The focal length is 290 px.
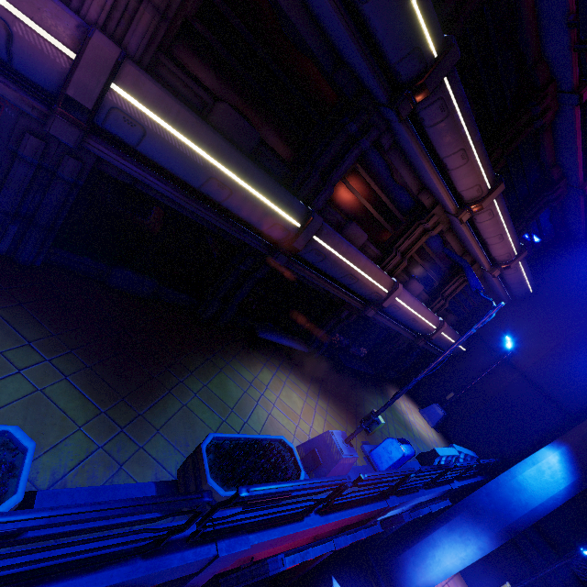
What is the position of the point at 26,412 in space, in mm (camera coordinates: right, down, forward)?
(-3907, 1736, 4289)

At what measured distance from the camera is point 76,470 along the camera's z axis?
4.16 meters

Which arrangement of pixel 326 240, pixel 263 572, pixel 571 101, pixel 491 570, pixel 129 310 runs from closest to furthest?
pixel 263 572 → pixel 129 310 → pixel 326 240 → pixel 571 101 → pixel 491 570

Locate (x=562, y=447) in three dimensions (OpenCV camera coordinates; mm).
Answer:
(10533, 6011, 11484)

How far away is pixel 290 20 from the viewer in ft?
19.6

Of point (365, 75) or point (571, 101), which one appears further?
point (571, 101)

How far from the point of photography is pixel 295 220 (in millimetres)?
7512

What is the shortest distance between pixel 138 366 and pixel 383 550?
45.6ft

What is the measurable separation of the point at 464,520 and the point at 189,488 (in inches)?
452

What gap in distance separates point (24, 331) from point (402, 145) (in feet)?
32.3

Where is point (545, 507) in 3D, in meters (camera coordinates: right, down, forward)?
(8.93, 7.60, 10.41)

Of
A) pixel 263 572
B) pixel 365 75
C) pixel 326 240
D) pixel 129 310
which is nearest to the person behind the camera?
pixel 263 572

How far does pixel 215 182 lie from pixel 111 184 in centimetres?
248

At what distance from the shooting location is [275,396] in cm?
870

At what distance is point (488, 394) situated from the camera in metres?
16.0

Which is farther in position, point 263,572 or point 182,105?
point 182,105

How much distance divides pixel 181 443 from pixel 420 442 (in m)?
11.9

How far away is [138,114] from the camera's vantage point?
500cm

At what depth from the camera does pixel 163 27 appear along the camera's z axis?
5090 millimetres

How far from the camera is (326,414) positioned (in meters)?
9.84

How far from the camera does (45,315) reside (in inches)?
225

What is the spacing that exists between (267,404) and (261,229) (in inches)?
188

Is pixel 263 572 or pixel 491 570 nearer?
pixel 263 572
